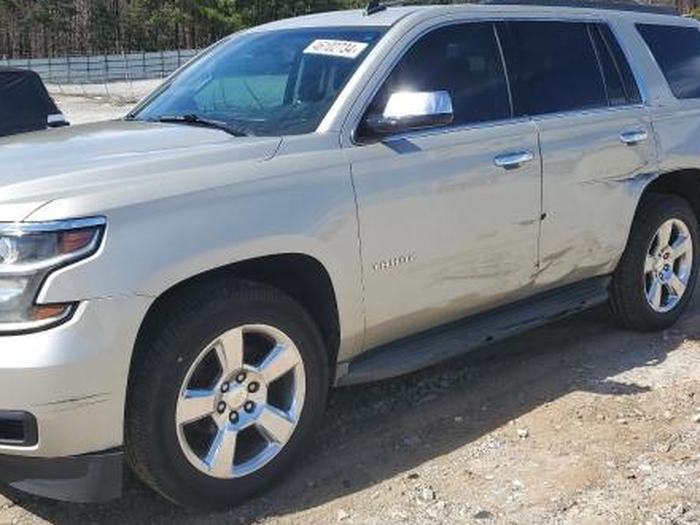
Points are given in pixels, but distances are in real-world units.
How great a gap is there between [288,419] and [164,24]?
6847 centimetres

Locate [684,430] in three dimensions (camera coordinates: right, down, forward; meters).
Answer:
(1.55, 0.78, 4.10)

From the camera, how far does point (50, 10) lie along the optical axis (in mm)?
65697

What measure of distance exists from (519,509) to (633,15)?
130 inches

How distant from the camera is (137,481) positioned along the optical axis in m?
3.69

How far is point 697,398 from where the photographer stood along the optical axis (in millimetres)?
4479

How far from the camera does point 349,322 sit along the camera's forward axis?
361 centimetres

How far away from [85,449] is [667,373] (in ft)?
10.7

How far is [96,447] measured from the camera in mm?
2913

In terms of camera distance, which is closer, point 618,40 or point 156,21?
point 618,40

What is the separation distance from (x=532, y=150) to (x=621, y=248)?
1.11 m

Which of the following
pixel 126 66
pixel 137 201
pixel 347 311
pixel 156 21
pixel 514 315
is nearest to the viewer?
pixel 137 201

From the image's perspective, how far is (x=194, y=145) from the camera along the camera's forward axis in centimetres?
341

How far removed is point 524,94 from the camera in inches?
174

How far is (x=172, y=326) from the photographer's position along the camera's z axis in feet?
9.88

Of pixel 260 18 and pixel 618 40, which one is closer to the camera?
pixel 618 40

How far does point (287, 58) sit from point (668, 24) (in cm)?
271

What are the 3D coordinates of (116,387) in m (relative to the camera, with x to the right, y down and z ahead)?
(-0.79, 0.42, 2.89)

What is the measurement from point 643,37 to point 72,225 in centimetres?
390

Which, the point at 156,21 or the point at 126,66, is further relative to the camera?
the point at 156,21

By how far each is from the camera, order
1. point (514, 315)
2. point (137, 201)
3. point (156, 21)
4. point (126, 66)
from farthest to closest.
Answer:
point (156, 21)
point (126, 66)
point (514, 315)
point (137, 201)

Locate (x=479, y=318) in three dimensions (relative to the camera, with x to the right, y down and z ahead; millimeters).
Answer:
(645, 281, 4336)

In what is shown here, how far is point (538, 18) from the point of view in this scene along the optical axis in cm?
463
